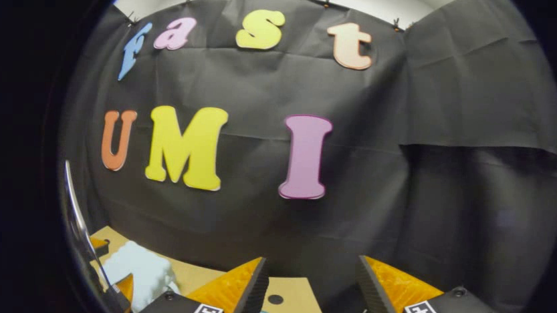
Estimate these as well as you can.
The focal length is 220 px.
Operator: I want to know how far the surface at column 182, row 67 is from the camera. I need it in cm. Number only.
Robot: 78.7
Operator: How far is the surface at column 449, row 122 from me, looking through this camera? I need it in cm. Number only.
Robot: 60.3
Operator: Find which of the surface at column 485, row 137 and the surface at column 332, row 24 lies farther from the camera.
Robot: surface at column 332, row 24
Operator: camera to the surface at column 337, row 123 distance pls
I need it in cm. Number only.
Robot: 78.8
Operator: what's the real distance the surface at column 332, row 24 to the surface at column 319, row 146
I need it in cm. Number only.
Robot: 66.0
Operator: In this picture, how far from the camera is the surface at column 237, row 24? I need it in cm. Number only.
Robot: 78.7
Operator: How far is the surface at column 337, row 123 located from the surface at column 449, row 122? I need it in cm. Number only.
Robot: 42.5
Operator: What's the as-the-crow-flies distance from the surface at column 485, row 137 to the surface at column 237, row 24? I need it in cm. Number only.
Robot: 106.1
